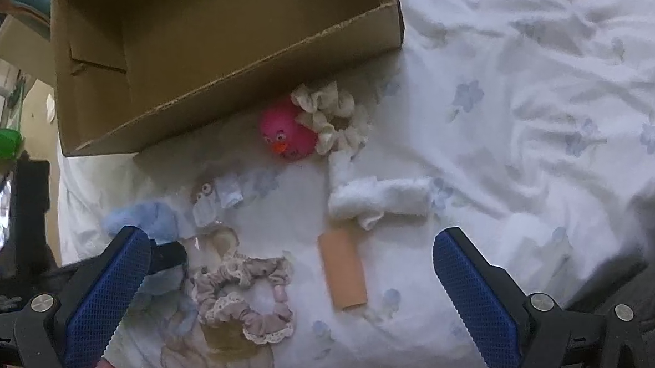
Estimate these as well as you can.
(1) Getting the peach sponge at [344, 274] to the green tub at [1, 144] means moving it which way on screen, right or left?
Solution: left
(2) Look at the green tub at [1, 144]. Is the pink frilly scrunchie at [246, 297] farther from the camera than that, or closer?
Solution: closer
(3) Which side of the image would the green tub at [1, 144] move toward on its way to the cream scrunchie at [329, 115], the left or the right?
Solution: right
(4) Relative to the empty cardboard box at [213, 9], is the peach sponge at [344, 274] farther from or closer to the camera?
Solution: closer
